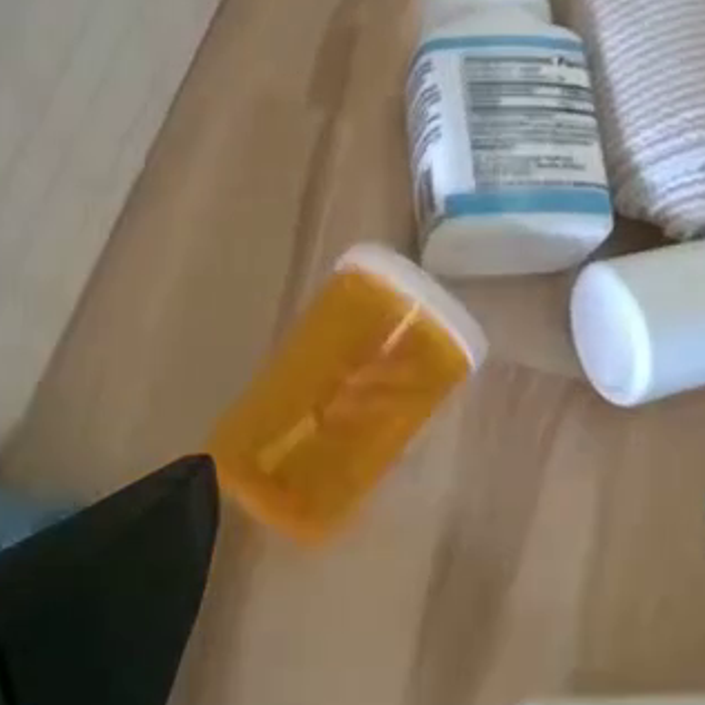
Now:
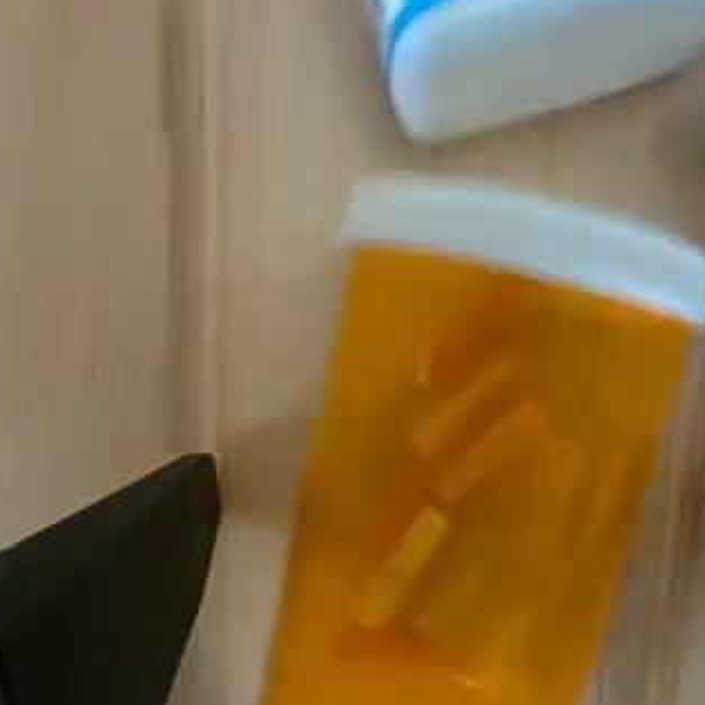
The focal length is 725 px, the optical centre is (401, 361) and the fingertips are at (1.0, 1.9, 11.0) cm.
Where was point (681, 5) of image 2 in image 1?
[557, 243]
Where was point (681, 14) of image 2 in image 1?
[558, 246]
